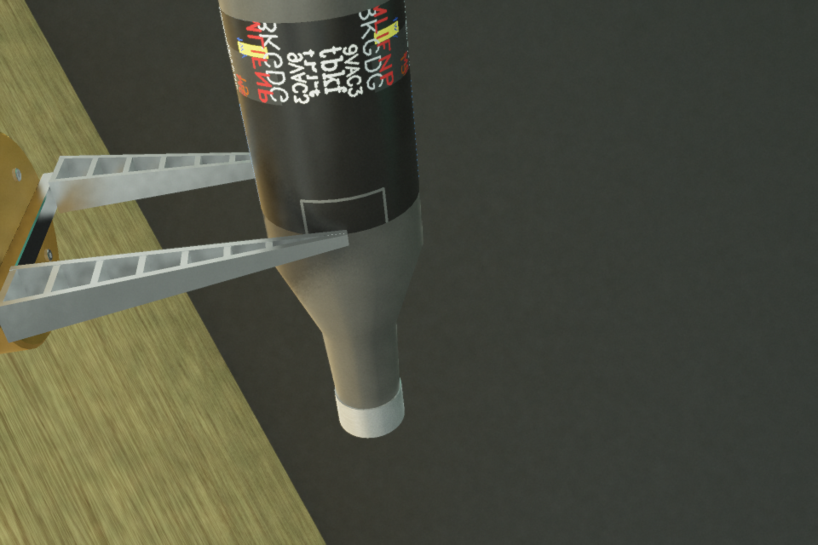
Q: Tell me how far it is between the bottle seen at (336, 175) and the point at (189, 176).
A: I get 8.6 cm.
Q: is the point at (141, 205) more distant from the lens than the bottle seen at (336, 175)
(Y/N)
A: Y
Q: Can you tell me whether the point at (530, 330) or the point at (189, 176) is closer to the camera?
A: Should be the point at (189, 176).
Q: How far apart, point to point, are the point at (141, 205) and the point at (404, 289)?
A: Just about 123.2 cm.
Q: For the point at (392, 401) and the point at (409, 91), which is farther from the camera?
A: Probably the point at (392, 401).
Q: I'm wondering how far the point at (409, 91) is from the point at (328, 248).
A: Just about 6.1 cm.
